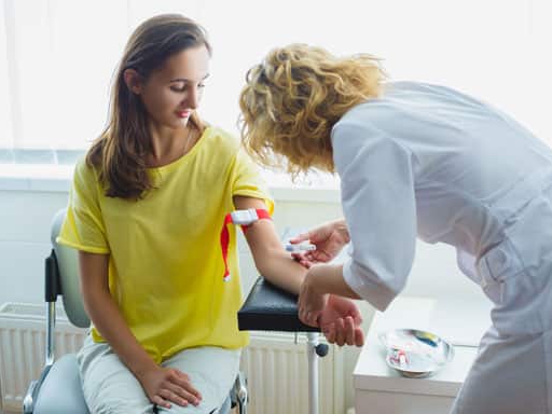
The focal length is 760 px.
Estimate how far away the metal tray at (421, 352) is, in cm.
175.5
